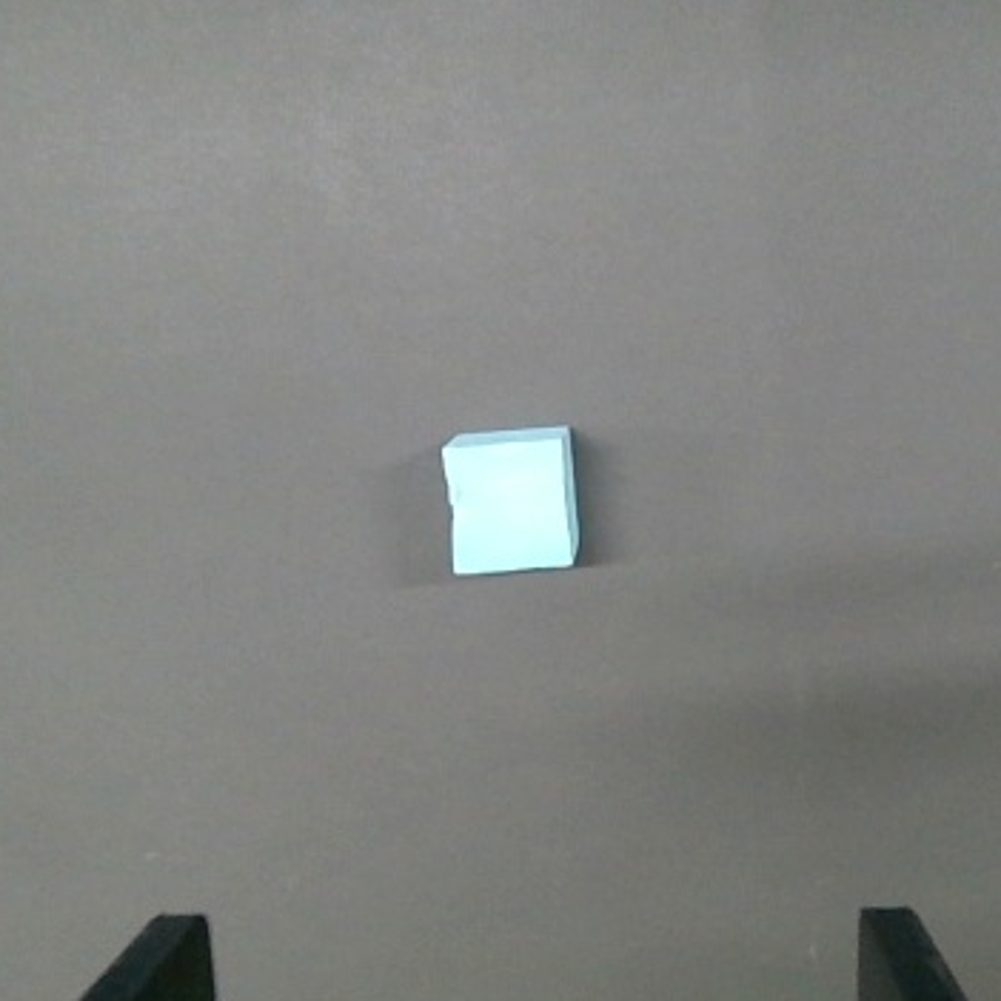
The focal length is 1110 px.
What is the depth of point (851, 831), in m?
0.63
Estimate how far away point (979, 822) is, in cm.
62.8
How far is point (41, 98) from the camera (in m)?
0.54
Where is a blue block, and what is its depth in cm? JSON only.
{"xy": [509, 480], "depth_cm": 52.7}
